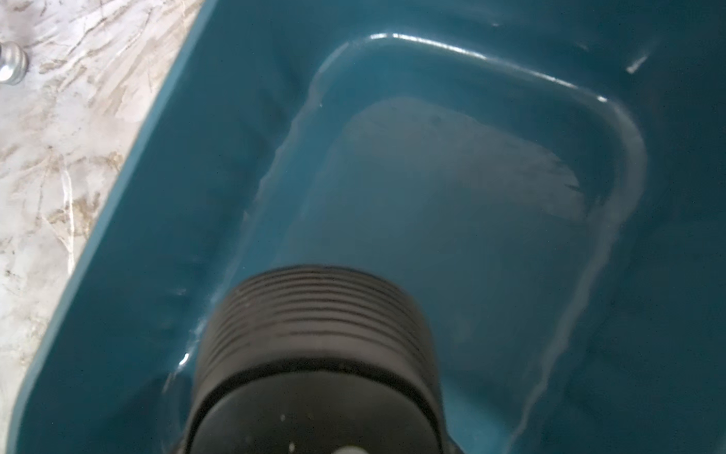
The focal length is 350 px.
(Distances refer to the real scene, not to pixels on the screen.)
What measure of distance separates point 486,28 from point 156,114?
0.125 metres

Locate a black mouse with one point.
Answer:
[320,395]

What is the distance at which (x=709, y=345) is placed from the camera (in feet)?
0.281

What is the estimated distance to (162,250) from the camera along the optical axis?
5.00 inches

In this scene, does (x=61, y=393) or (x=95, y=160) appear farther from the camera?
(x=95, y=160)

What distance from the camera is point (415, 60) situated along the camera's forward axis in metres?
0.159

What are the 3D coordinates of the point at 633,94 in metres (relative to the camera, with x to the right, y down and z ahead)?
(0.089, -0.041, 0.133)

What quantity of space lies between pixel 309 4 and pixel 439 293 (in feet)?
0.388

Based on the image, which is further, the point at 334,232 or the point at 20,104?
the point at 20,104

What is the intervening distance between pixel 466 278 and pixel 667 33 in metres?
0.087

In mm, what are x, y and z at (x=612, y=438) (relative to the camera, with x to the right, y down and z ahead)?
(62, 50, 95)

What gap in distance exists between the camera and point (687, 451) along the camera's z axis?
0.251 feet

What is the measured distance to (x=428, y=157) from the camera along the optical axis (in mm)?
151

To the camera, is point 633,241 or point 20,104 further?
point 20,104

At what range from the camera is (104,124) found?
7.85 inches

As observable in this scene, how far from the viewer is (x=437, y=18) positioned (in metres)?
0.151

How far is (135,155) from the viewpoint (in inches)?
4.21

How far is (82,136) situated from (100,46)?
0.057m
